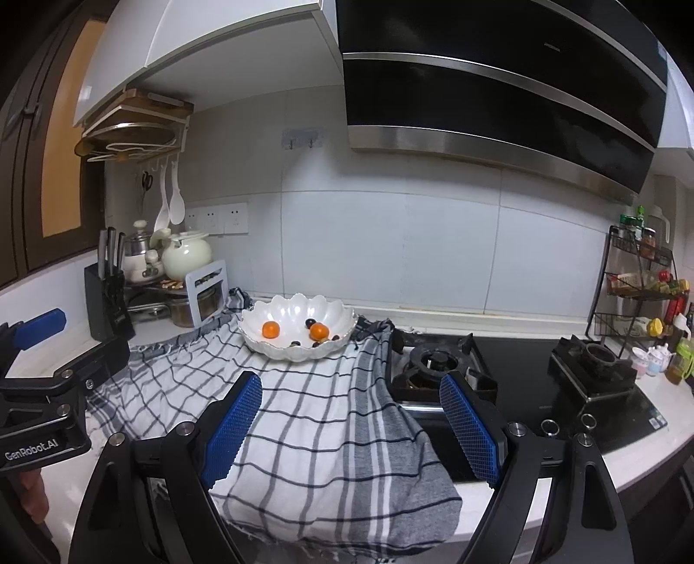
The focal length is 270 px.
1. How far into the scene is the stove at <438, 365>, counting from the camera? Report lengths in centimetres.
48.5
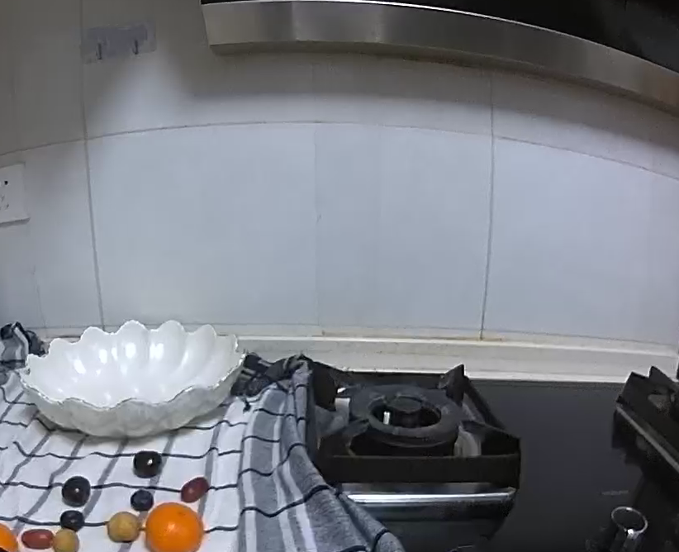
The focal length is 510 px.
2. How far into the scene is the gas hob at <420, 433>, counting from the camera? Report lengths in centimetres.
47.2
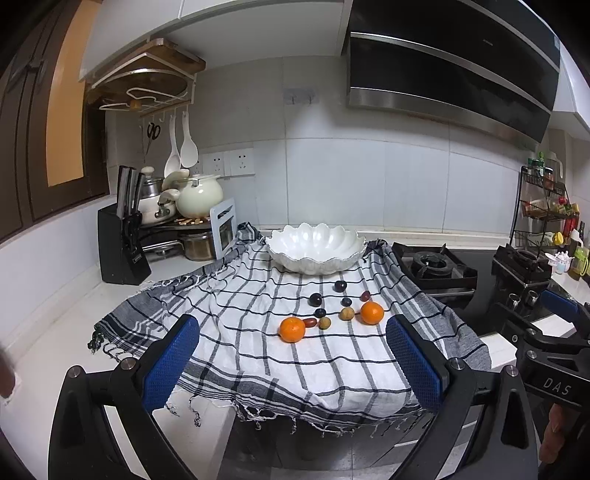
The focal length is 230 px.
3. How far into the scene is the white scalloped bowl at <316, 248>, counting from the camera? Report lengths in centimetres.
72.2
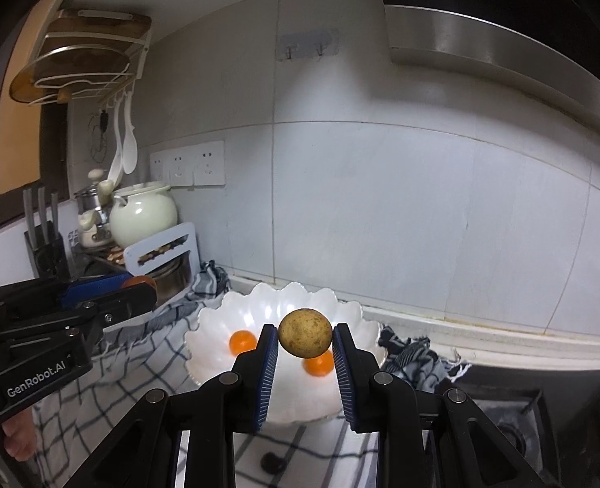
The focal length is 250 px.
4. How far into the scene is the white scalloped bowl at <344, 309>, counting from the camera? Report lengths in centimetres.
41.4
